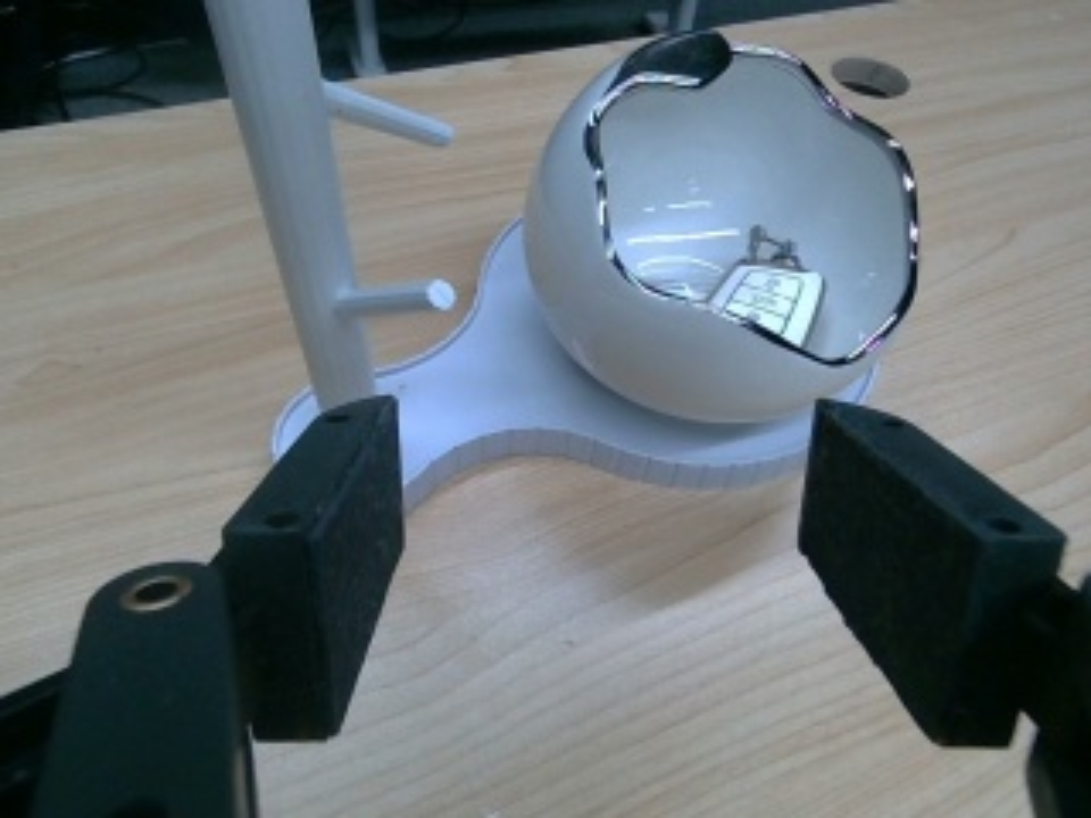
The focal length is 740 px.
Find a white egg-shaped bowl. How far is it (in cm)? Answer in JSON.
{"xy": [704, 144], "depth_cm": 28.4}
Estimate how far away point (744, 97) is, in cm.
27.2
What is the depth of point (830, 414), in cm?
9.4
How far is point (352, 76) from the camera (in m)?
1.616
